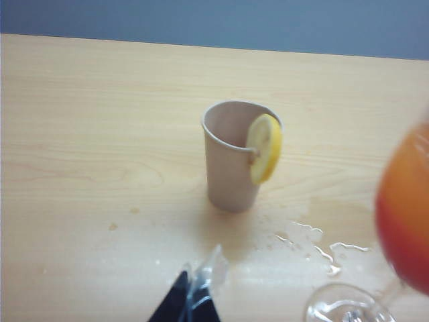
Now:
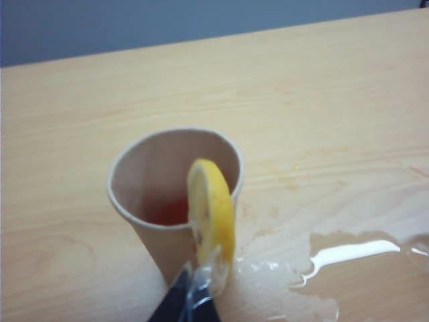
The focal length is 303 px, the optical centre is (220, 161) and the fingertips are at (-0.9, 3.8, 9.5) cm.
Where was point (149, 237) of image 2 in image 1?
[221, 154]
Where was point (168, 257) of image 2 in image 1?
[226, 171]
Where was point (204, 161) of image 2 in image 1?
[266, 115]
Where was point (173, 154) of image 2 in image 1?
[235, 117]
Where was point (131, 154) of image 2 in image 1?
[213, 109]
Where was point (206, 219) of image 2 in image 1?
[267, 141]
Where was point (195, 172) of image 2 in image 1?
[259, 121]
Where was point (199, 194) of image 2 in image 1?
[262, 130]
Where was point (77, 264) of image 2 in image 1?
[150, 180]
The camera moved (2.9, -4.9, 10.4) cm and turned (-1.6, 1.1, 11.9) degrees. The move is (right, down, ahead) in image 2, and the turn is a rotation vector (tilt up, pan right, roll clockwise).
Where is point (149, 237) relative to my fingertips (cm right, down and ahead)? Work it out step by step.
In image 1: (221, 154)
Lens distortion: small
Without the rotation = (221, 154) rotated by (1.6, -1.1, -11.9) degrees = (213, 146)
Parallax in y = 146 - 237 = -91 px
Pixels from centre = 146 - 161 = -15 px
Depth = (focal length * move down - pixels from centre * move ahead) / parallax = (303 * (-4.9) - (-15) * 10.4) / (-91) = (-1484.7 - (-156)) / (-91) = -1328.7 / (-91) = 14.6 cm
Right of the camera = (x - centre x) * depth / focal length = (149 - 220) * 14.6 / 303 = -3.4 cm
Down from the camera = (y - centre y) * depth / focal length = (237 - 161) * 14.6 / 303 = 3.7 cm
From the fingertips = (right, down, depth) - fingertips = (-3.4, 3.7, 14.6) - (-0.9, 3.8, 9.5) = (-2.5, -0.1, 5.1) cm
Is that point where the fingertips would close? no
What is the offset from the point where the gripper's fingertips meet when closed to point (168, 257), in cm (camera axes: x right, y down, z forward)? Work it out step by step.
In image 1: (226, 171)
Lens distortion: small
Without the rotation = (226, 171) rotated by (1.6, -1.1, -11.9) degrees = (221, 162)
Parallax in y = 162 - 257 = -95 px
Pixels from centre = 162 - 161 = 1 px
Depth = (focal length * move down - pixels from centre * move ahead) / parallax = (303 * (-4.9) - 1 * 10.4) / (-95) = (-1484.7 - 10.4) / (-95) = -1495.1 / (-95) = 15.7 cm
Right of the camera = (x - centre x) * depth / focal length = (168 - 220) * 15.7 / 303 = -2.7 cm
Down from the camera = (y - centre y) * depth / focal length = (257 - 161) * 15.7 / 303 = 5.0 cm
From the fingertips = (right, down, depth) - fingertips = (-2.7, 5.0, 15.7) - (-0.9, 3.8, 9.5) = (-1.8, 1.2, 6.2) cm
Is that point where the fingertips would close? no
